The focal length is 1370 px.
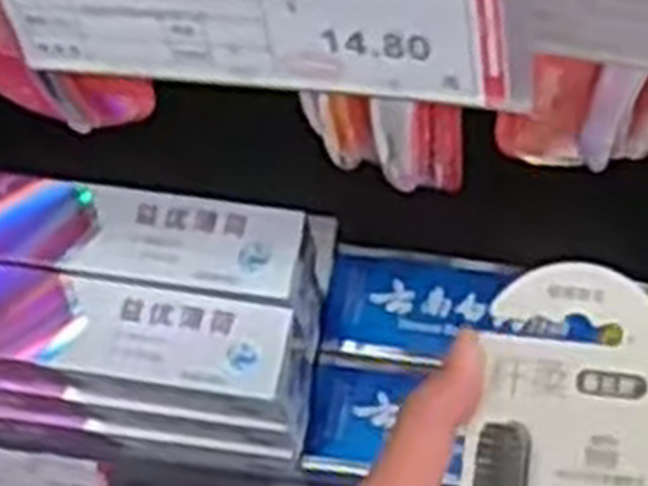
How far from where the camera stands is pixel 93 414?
0.639 meters

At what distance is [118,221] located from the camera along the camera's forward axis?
23.06 inches

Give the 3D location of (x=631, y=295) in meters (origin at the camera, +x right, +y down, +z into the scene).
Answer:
(0.095, 0.016, 0.419)

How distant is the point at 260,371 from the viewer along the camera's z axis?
0.559 metres

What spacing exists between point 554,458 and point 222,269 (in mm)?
198

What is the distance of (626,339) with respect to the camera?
1.373 ft

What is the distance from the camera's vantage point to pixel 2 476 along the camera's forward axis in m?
0.704

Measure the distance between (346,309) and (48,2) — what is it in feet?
1.410

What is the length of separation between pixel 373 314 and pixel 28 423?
170mm

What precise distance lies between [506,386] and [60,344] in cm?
21.9

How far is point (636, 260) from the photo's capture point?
2.989ft

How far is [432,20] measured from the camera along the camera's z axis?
0.779ft

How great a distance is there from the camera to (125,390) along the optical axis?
0.585m

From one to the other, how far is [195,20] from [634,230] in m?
0.691

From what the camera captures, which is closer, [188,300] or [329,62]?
[329,62]

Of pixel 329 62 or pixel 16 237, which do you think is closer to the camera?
pixel 329 62

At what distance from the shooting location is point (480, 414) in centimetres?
42.2

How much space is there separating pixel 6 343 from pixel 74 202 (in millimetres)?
65

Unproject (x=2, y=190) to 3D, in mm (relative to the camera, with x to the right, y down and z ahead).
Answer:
(-136, -23, 597)

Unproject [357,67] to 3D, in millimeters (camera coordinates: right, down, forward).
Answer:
(6, -32, 250)
